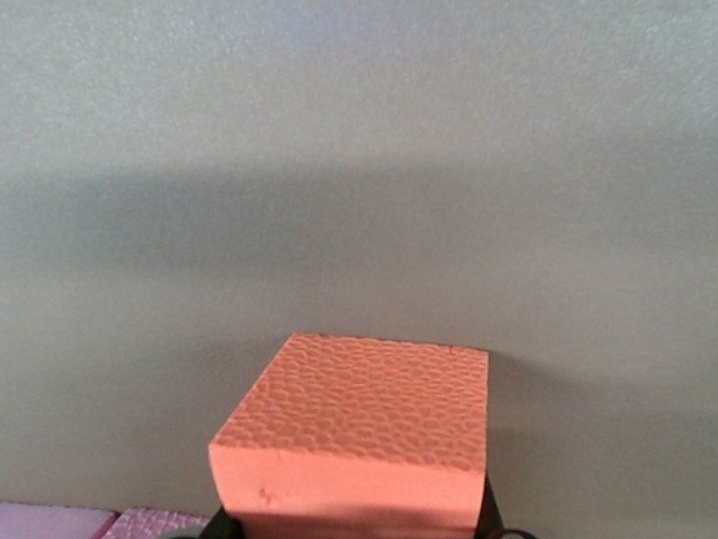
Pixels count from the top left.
Prompt: Can you tell how far the point at column 507, row 104 is from the camera?
Response: 0.144 m

Prompt: Can you tell how far the point at column 438, row 232 is from the camera?
Response: 0.156 m

Prompt: Can you tell how far the orange block at pixel column 356, row 463 is from the camera?
Response: 0.110 m

